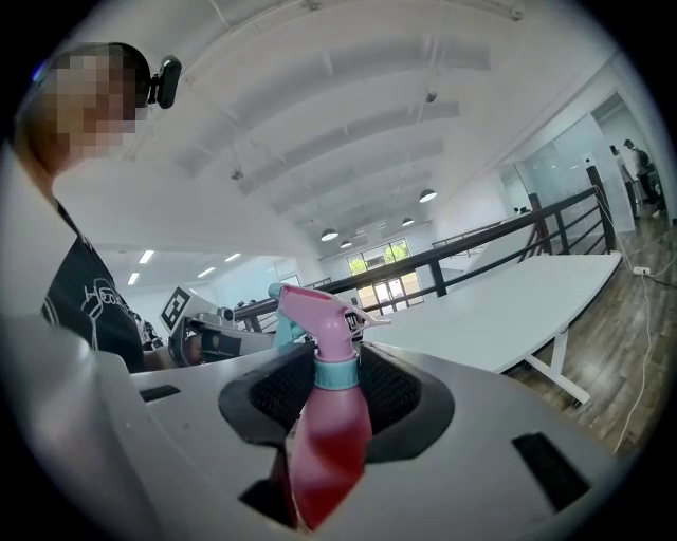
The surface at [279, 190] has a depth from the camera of 261.5 cm.
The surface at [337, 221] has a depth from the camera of 422.2 cm.
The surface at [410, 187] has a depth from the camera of 349.8 cm.
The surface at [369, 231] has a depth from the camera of 458.3 cm.
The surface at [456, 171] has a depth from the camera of 238.5 cm.
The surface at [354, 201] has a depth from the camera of 356.1 cm.
